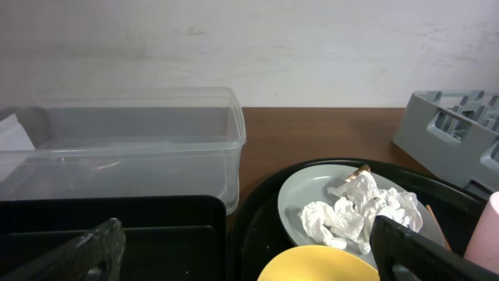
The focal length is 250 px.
To push the tub seen at (141, 148) off the farther of the photo's left and right edges, which side of it do I poke, left or right? left
Would pulling the tub seen at (141, 148) to the right bring it closer to the centre of the photo? yes
Which side of the photo is the black tray seen at (157, 227) not on, left or right? right
Which image half, right or left, should the arm drop a lid in so it shares a side with the part of the black tray seen at (157, 227)? left
